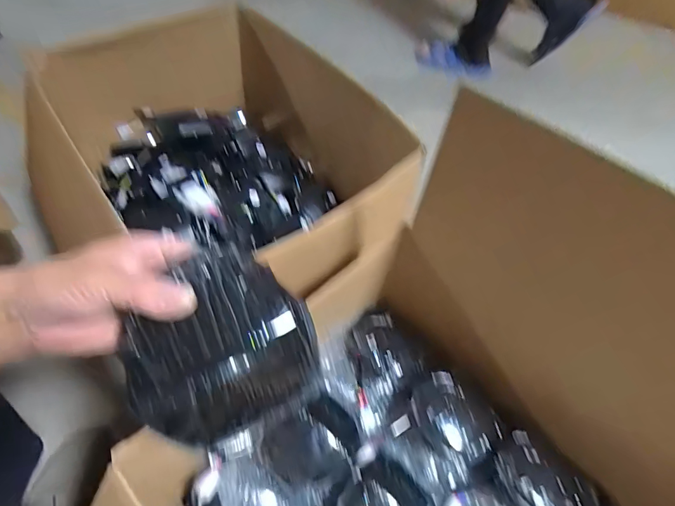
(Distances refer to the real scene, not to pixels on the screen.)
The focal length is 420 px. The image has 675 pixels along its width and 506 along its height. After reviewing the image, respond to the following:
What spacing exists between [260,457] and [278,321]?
0.35 meters

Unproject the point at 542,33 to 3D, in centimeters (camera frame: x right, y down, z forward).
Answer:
(69.7, -75.3, 148.9)

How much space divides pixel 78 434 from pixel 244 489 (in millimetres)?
447

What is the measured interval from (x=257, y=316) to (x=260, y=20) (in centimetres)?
74.3

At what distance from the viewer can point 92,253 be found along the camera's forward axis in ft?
0.90

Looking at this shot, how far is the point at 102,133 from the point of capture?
1164 millimetres

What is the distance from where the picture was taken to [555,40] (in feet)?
4.99

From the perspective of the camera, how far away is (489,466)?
0.55 metres

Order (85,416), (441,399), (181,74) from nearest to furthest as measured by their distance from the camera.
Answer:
(441,399) → (85,416) → (181,74)

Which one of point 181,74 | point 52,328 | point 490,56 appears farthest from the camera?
point 490,56

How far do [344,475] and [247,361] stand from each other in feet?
1.13

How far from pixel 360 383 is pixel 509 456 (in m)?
0.21

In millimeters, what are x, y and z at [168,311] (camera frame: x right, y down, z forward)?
(-106, 37, 251)

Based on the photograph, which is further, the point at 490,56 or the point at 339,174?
the point at 490,56

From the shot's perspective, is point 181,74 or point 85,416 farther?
point 181,74

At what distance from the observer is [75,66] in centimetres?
97.1

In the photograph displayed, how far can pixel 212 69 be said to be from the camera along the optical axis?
940 millimetres

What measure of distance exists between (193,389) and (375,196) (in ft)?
1.31

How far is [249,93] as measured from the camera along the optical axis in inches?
40.78

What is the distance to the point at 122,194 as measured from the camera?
2.710 feet

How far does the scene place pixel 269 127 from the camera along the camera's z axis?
1.02 meters

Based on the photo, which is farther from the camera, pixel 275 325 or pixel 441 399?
pixel 441 399

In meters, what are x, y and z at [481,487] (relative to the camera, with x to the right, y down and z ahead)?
(0.182, 0.302, 0.552)
